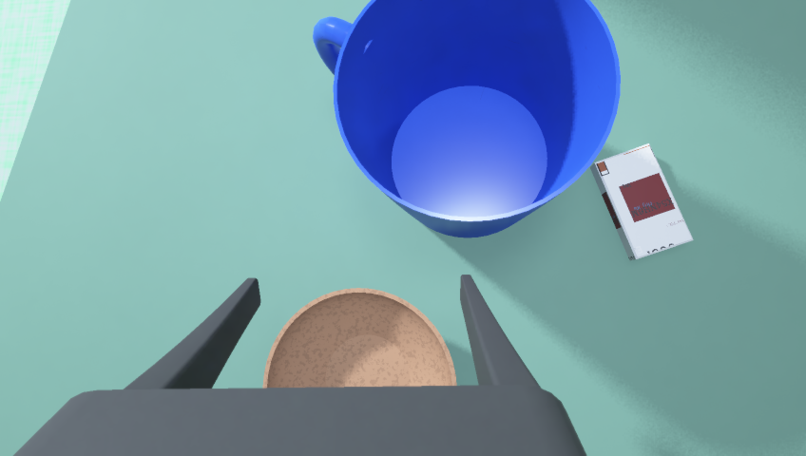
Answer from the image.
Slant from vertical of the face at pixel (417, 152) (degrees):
90
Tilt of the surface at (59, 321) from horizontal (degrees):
0
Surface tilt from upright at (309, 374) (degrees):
52
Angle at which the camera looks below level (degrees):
79
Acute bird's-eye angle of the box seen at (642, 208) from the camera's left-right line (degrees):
71
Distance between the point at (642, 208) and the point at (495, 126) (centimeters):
8.1
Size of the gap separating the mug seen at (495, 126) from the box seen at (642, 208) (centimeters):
2.0
